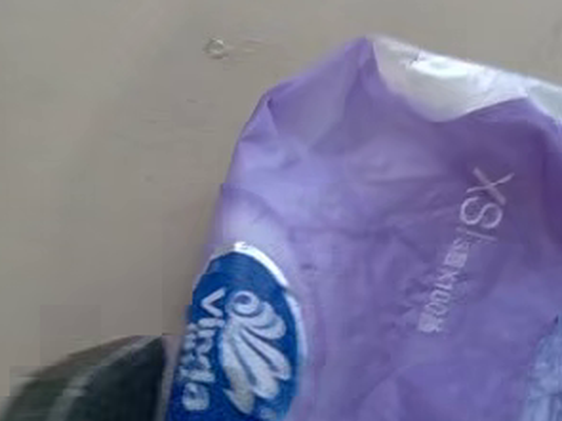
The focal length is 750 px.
Input: Say the depth of the point at (351, 246). I need it in centimetres. Number only.
Output: 11.5
Input: How far from the camera would you say the point at (501, 223) is? I need it in centimetres. Number only.
Output: 11.5
Input: What is the distance between the camera and the purple tissue pack near (460, 389)? I need it in centimetres. Number only.
Output: 10.2
